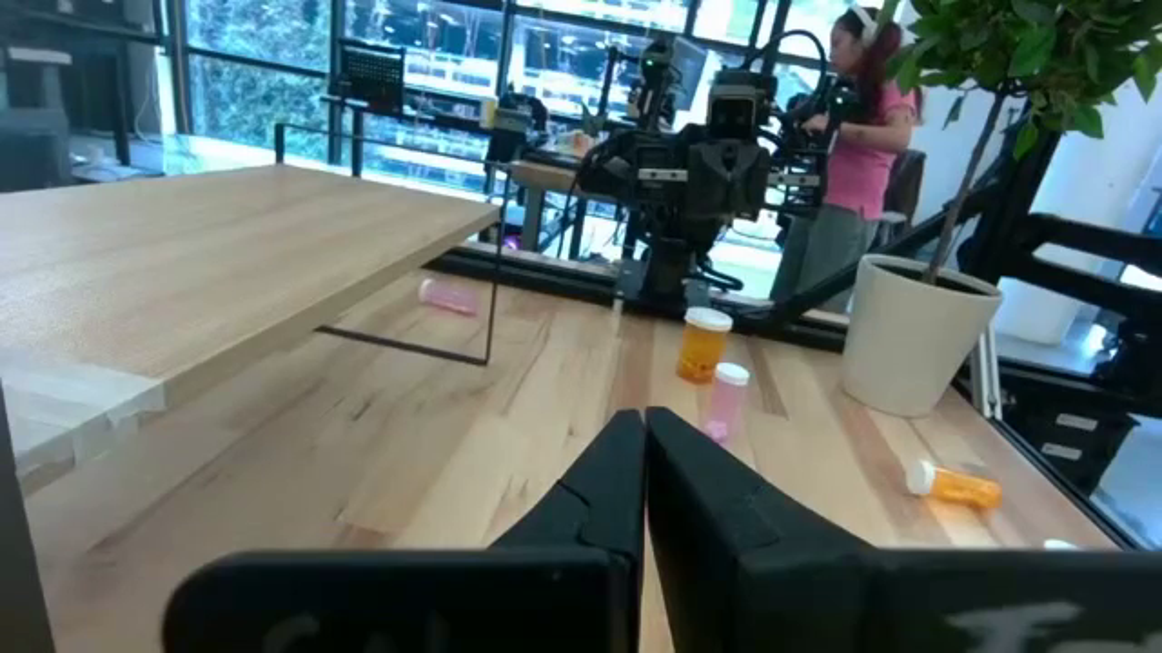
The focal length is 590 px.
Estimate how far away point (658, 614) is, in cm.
30.5
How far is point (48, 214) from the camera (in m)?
0.28
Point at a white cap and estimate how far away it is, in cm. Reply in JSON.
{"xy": [709, 318], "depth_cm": 57.3}
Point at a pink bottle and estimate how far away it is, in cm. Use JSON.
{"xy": [442, 292], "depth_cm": 69.8}
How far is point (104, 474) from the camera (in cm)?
32.7
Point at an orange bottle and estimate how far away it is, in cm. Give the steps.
Location: (934, 481)
Endpoints: (908, 475), (1001, 494)
Span in pixels = √((1001 - 908)² + (494 - 475)²) = 95 px
Real span ≈ 7.1 cm
Distance from the camera = focal length · real span / span in pixels = 590 · 7.1 / 95 = 44.1 cm
